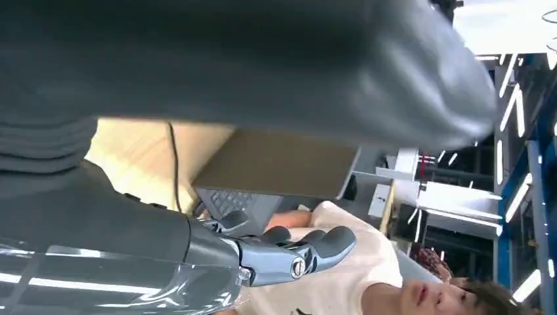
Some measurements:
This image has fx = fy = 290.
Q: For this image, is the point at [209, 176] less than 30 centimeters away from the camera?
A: no
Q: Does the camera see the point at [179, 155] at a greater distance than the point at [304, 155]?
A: yes
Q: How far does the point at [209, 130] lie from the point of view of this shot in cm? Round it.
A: about 47 centimeters
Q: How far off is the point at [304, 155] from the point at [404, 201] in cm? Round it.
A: about 294 centimeters
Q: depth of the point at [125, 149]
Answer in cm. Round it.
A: about 35 centimeters
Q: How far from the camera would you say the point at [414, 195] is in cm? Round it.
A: about 291 centimeters
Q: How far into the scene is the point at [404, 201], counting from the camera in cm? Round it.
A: about 297 centimeters
